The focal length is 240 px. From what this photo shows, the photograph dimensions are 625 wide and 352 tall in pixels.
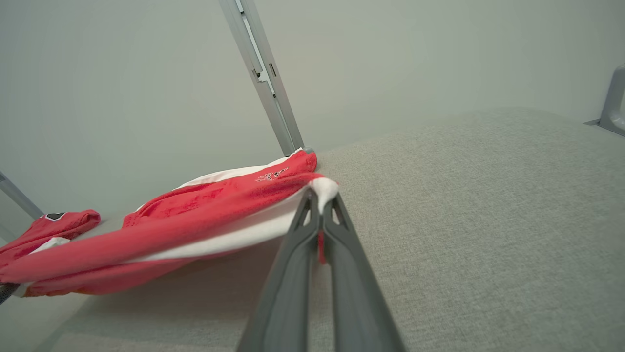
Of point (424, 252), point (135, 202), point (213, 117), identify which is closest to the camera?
point (424, 252)

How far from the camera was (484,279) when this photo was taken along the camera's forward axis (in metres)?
0.166

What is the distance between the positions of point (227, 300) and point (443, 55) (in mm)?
733

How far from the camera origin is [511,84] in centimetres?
67.0

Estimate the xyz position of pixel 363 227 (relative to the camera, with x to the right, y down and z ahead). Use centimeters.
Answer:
(5.0, 5.1, 23.7)

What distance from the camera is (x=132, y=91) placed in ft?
2.178

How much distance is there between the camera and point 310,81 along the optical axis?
666mm

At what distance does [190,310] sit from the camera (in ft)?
0.704

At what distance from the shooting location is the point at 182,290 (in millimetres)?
236

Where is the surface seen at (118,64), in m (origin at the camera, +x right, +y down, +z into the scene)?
(-0.521, -0.298, 0.625)

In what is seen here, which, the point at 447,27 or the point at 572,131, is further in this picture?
the point at 447,27

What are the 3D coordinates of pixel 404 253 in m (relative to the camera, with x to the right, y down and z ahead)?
(0.077, 0.066, 0.201)

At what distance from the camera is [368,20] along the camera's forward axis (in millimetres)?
592

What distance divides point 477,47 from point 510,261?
0.670 metres

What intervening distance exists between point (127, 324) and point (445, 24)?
821 millimetres

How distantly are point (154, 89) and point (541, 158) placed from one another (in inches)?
32.78

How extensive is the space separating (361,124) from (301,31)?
304mm

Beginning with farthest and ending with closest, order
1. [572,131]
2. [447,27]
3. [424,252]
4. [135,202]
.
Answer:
[135,202] → [447,27] → [572,131] → [424,252]

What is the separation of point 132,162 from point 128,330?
2.372ft

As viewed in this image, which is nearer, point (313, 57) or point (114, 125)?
point (313, 57)

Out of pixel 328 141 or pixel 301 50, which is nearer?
pixel 301 50

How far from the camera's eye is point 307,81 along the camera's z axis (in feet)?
2.186

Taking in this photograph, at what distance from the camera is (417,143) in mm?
352
